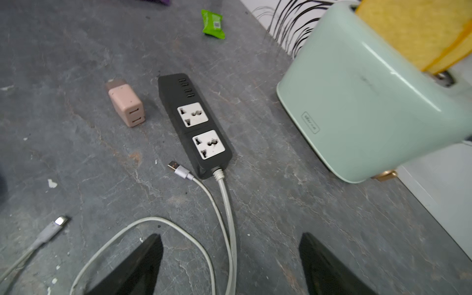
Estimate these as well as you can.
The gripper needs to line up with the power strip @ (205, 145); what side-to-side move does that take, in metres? It's 0.036 metres left.
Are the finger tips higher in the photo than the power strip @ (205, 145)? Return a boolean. False.
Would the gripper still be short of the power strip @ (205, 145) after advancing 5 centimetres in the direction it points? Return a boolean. True
